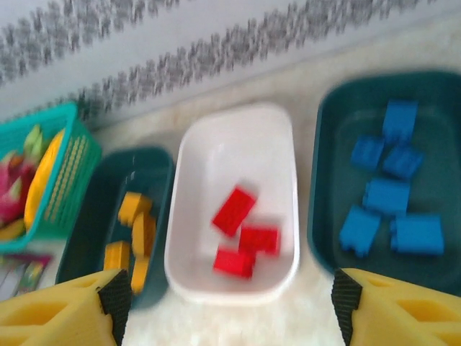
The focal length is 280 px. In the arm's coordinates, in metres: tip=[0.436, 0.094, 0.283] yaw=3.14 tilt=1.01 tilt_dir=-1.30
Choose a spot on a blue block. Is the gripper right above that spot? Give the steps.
Blue block: at (361, 226)
Spot straight below the gripper: (328, 316)
Gap right in the image: about 0.052 m
Gap up in the image: about 0.083 m
Image right, in the arm's axes = (cos(yaw), sin(yaw)) = (cos(3.14), sin(3.14)) = (-1.000, 0.002)
Image up, in the arm's axes = (-sin(yaw), cos(yaw)) = (-0.002, -1.000)
Move = gap right * image right + gap up * image up = 0.052 * (-1.000, 0.002) + 0.083 * (-0.002, -1.000) = (-0.052, -0.083) m
New position = tip + move = (0.436, 0.094) + (-0.052, -0.083) = (0.384, 0.011) m
Distance to move = sqrt((-0.052)^2 + (-0.083)^2) = 0.098 m
Lined up (within 0.02 m)? 0.098 >= 0.02, so no
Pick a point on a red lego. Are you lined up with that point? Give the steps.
Red lego: at (235, 208)
Spot straight below the gripper: (328, 316)
Gap right in the image: about -0.094 m
Gap up in the image: about 0.132 m
Image right, in the arm's axes = (cos(yaw), sin(yaw)) = (cos(3.14), sin(3.14)) = (-1.000, 0.002)
Image up, in the arm's axes = (-sin(yaw), cos(yaw)) = (-0.002, -1.000)
Move = gap right * image right + gap up * image up = -0.094 * (-1.000, 0.002) + 0.132 * (-0.002, -1.000) = (0.094, -0.132) m
New position = tip + move = (0.436, 0.094) + (0.094, -0.132) = (0.530, -0.038) m
Distance to move = sqrt(0.094^2 + (-0.132)^2) = 0.162 m
Lined up (within 0.02 m)? 0.162 >= 0.02, so no
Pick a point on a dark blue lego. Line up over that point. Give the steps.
Dark blue lego: at (416, 234)
Spot straight below the gripper: (328, 316)
Gap right in the image: about 0.100 m
Gap up in the image: about 0.068 m
Image right, in the arm's axes = (cos(yaw), sin(yaw)) = (cos(3.14), sin(3.14)) = (-1.000, 0.002)
Image up, in the arm's axes = (-sin(yaw), cos(yaw)) = (-0.002, -1.000)
Move = gap right * image right + gap up * image up = 0.100 * (-1.000, 0.002) + 0.068 * (-0.002, -1.000) = (-0.100, -0.068) m
New position = tip + move = (0.436, 0.094) + (-0.100, -0.068) = (0.336, 0.026) m
Distance to move = sqrt((-0.100)^2 + (-0.068)^2) = 0.121 m
Lined up before the move (within 0.02 m)? 0.121 >= 0.02, so no
